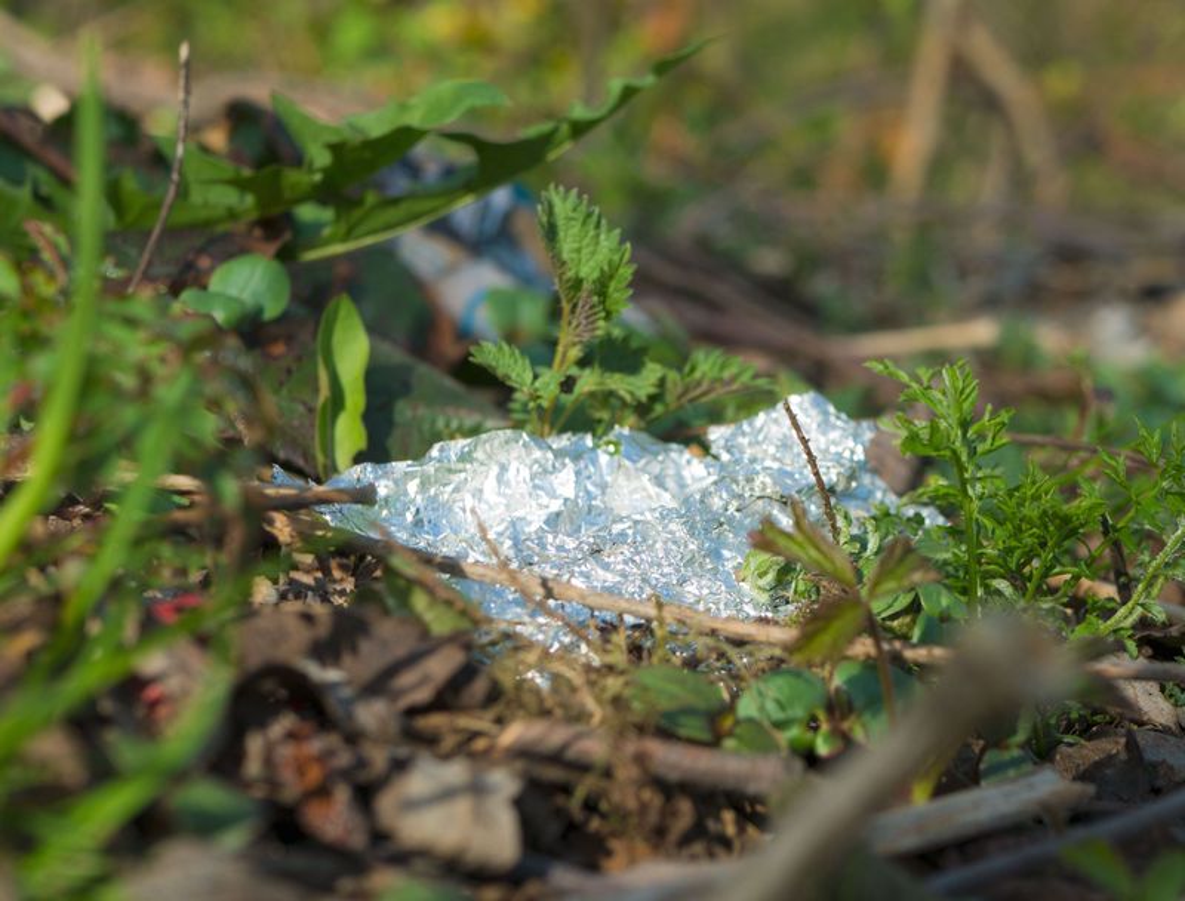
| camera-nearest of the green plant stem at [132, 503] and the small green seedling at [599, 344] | the green plant stem |
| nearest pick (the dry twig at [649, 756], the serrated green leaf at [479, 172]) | the dry twig |
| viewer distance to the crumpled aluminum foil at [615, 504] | 51 cm |
